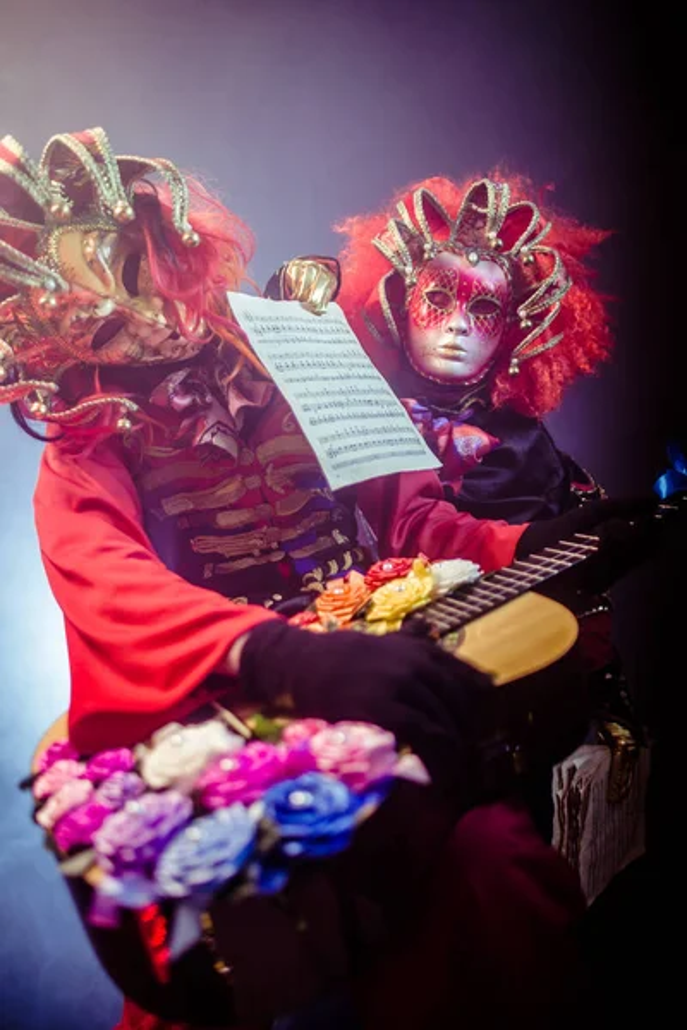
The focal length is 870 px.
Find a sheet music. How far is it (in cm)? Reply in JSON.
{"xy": [334, 390], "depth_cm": 108.4}
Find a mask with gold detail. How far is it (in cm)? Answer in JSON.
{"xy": [469, 282], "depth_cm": 141.2}
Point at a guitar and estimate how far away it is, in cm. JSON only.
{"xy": [490, 617], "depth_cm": 99.2}
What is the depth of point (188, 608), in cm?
95.3
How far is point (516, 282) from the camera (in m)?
1.503
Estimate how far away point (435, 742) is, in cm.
79.8
